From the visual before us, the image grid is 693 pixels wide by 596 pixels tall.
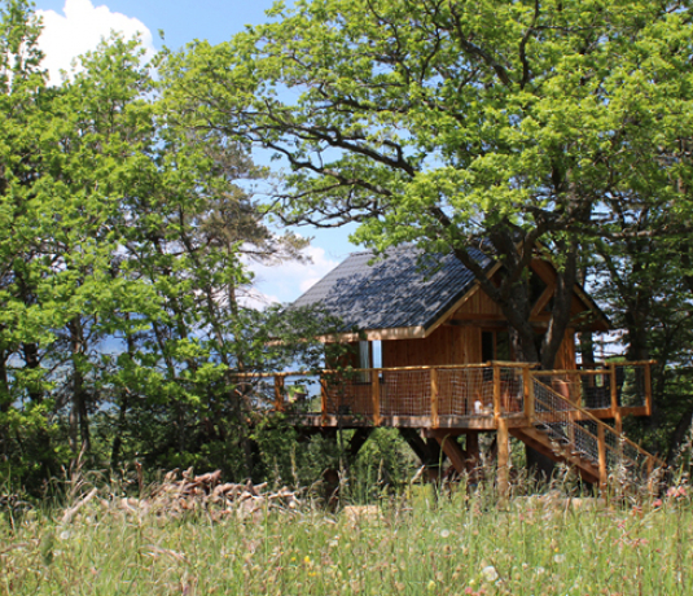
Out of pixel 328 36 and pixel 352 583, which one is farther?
pixel 328 36

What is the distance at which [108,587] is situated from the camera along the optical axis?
2973 mm

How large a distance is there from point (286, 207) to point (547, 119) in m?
7.06

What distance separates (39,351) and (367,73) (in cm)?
948

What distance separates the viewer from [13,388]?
14600 mm

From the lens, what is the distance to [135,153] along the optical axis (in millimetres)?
15721

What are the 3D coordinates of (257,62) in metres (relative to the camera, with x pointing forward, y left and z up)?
(16.92, 2.01, 5.28)

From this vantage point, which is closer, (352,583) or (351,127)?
(352,583)

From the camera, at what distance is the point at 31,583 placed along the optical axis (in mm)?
3114

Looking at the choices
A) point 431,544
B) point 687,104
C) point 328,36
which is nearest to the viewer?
point 431,544

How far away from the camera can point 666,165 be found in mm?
16069

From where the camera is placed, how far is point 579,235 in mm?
16721

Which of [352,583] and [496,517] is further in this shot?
[496,517]

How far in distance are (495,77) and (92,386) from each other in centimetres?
1158

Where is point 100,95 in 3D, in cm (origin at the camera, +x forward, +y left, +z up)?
(1779, 582, 480)

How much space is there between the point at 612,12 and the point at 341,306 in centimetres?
1091

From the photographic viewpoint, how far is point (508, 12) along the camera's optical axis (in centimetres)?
1523

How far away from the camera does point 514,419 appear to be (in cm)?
1542

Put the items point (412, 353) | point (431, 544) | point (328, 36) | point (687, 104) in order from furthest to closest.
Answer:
point (412, 353), point (328, 36), point (687, 104), point (431, 544)

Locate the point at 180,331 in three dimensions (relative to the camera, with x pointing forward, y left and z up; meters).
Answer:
(15.91, 3.48, -0.69)

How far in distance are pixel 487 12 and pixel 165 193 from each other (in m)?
7.67

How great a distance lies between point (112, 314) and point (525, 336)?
378 inches

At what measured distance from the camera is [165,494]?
3.55 m
